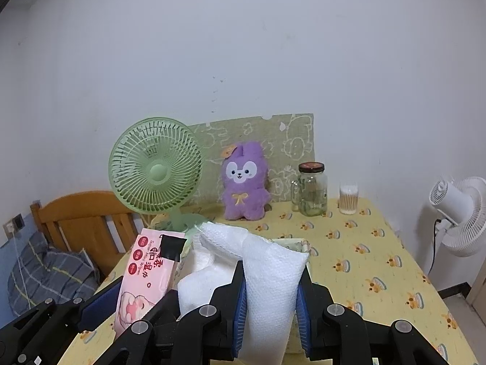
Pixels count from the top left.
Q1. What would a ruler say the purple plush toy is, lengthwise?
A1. 224 mm

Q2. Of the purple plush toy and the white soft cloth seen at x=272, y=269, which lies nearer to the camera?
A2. the white soft cloth

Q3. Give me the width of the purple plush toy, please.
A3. 117 mm

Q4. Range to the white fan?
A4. 521 mm

